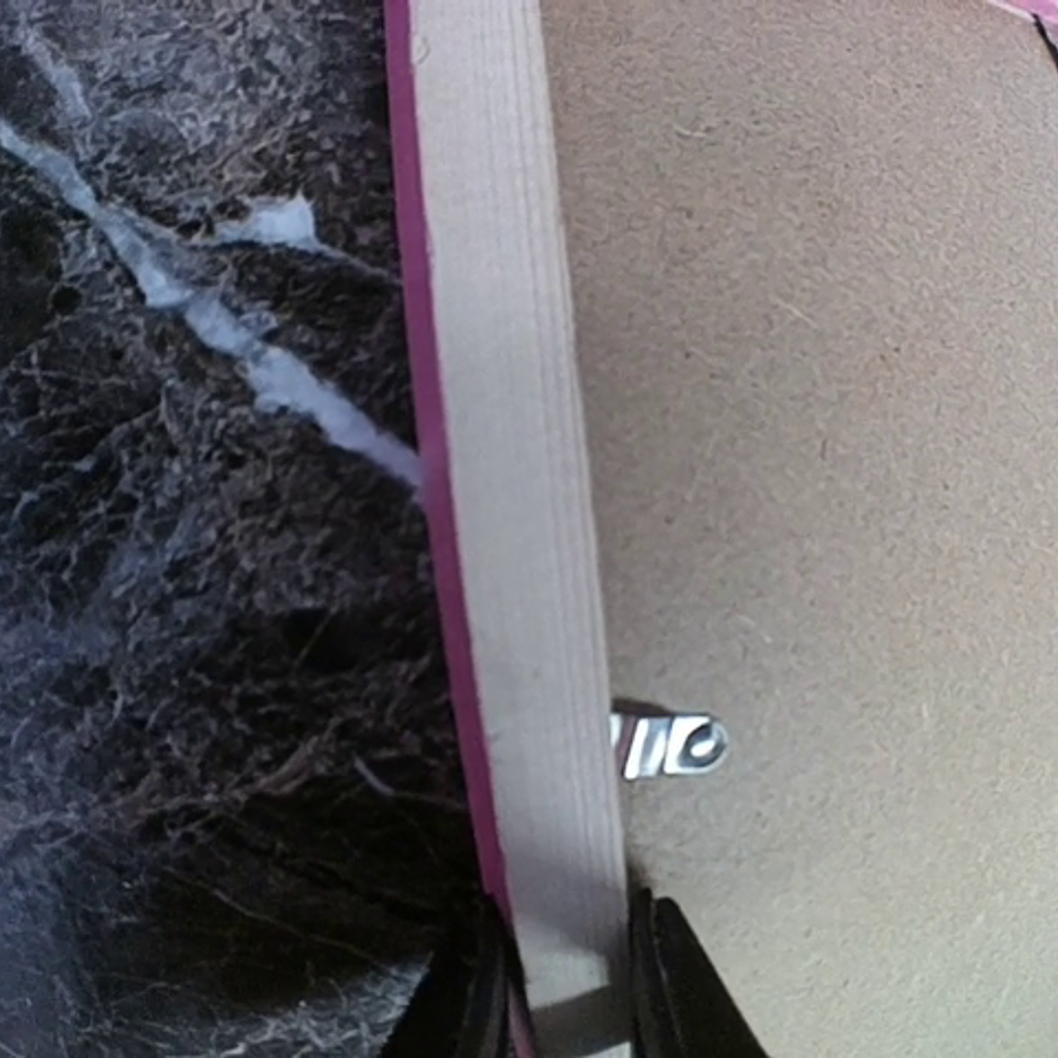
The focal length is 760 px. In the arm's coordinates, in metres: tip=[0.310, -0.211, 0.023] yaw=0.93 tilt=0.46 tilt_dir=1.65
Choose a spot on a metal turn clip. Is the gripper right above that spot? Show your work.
Metal turn clip: pixel (671, 748)
Where the gripper would land: (569, 932)
Error right in the image ≈ 0.015 m
Error up in the image ≈ 0.025 m
Image right, in the arm's axes = (cos(yaw), sin(yaw)) = (cos(0.93), sin(0.93)) = (0.598, 0.802)
Image up, in the arm's axes = (-sin(yaw), cos(yaw)) = (-0.802, 0.598)
Move = error right × image right + error up × image up = 0.015 × (0.598, 0.802) + 0.025 × (-0.802, 0.598) = (-0.011, 0.027) m
New position = tip + move = (0.310, -0.211) + (-0.011, 0.027) = (0.299, -0.184) m
Length of the move = √((-0.011)² + 0.027²) = 0.029 m
Lined up (within 0.02 m)? 0.029 ≥ 0.02, so no
